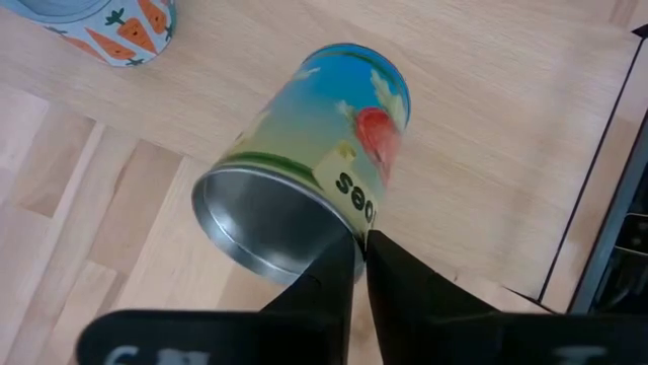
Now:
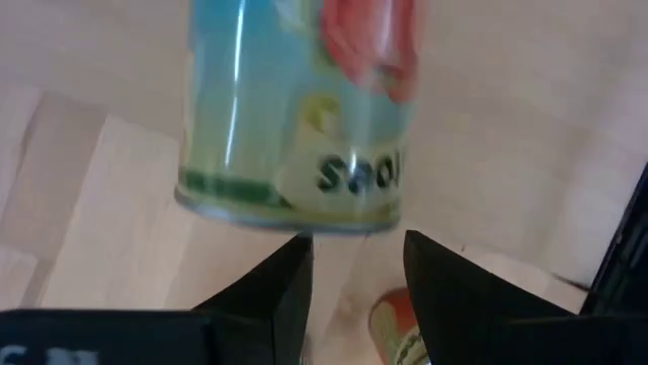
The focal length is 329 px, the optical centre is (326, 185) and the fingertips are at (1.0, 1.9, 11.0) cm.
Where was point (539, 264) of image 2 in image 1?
[496, 280]
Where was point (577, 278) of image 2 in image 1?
[525, 292]
